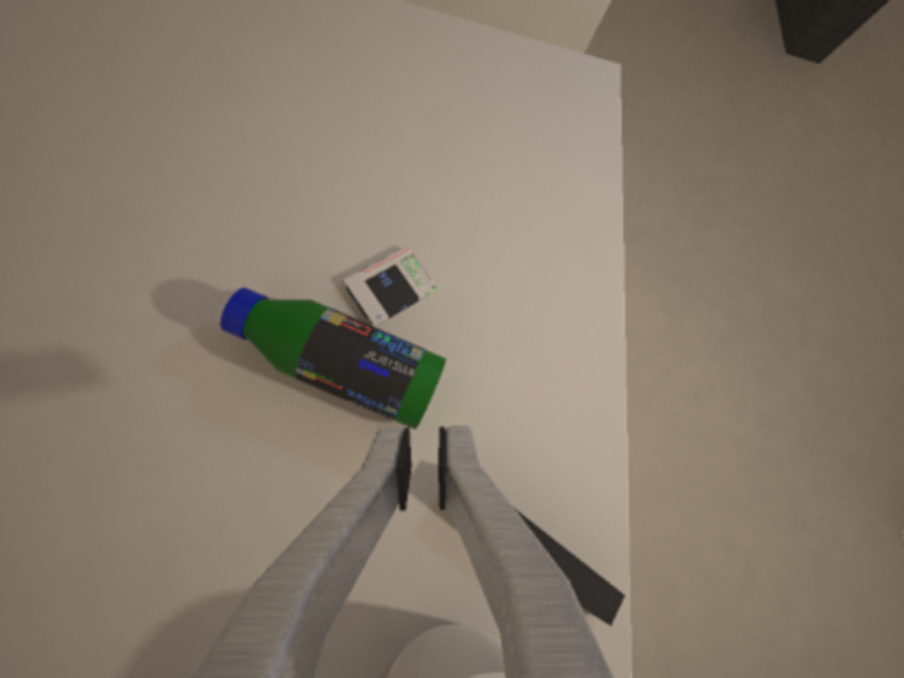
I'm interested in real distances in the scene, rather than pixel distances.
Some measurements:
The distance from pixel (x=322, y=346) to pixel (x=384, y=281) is 81 mm.
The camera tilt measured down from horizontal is 69 deg.
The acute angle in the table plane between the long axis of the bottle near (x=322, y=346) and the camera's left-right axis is 21 deg.
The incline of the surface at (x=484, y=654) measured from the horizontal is 88 deg.
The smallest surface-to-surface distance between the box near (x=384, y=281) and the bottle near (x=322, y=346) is 12 mm.
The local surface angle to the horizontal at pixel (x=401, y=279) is 0 deg.
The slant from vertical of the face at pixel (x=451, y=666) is 1 deg.
